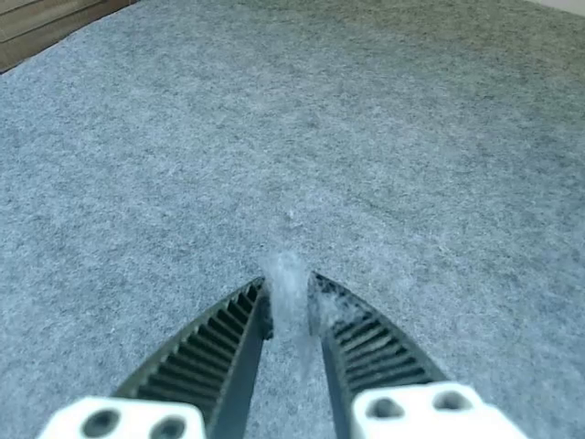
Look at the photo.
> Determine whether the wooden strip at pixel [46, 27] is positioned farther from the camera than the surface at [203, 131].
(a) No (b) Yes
b
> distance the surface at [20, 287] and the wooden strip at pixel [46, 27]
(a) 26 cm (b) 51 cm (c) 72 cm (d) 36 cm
d
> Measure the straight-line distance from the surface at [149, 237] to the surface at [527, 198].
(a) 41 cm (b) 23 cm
b
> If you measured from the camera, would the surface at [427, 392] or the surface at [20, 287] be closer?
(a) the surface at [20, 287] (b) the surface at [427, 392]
b
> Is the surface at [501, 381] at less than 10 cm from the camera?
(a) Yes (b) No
b
